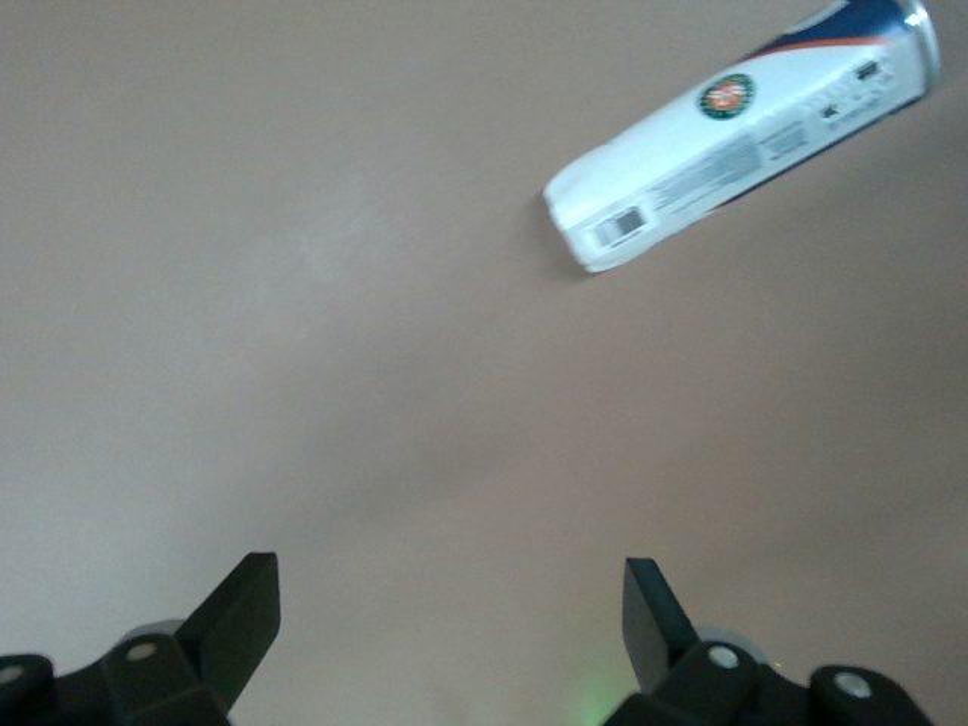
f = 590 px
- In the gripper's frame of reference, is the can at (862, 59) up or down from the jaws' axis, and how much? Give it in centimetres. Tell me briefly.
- Go 21.2cm up.
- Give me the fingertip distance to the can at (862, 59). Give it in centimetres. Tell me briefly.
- Straight-line range from the fingertips to the can at (862, 59): 33.8cm.
